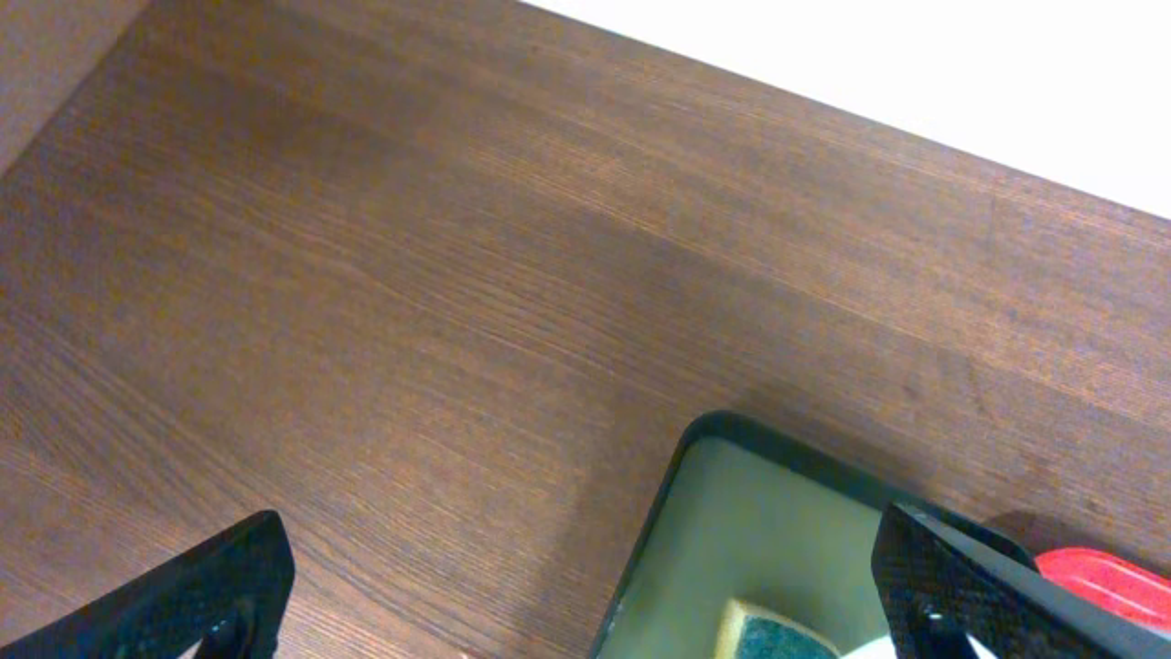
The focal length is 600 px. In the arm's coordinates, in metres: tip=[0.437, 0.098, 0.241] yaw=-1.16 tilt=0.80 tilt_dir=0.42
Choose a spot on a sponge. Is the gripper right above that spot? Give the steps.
Sponge: at (754, 621)
Where the gripper would land: (587, 544)
Error right in the picture ~ 0.087 m
Error up in the picture ~ -0.037 m
Picture right, in the arm's axes = (cos(yaw), sin(yaw)) = (cos(-1.16), sin(-1.16)) = (0.399, -0.917)
Picture up, in the arm's axes = (-sin(yaw), cos(yaw)) = (0.917, 0.399)
Move = error right * picture right + error up * picture up = 0.087 * (0.399, -0.917) + (-0.037) * (0.917, 0.399) = (0.001, -0.095) m
Goal = tip + move = (0.437, 0.098) + (0.001, -0.095) = (0.438, 0.003) m
Distance to move = sqrt(0.001**2 + (-0.095)**2) = 0.095 m
Lined up (within 0.02 m)? 0.095 >= 0.02, so no
